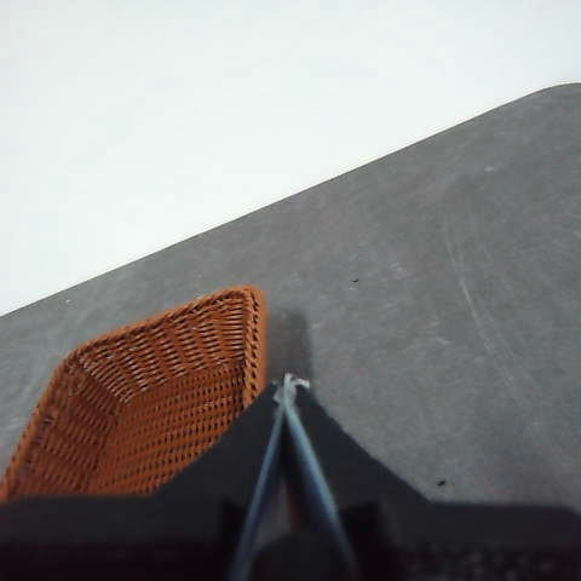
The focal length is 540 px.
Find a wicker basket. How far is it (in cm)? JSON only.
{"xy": [142, 398], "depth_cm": 47.4}
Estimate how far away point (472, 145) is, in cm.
67.1
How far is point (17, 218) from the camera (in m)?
0.725
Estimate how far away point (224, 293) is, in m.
0.456
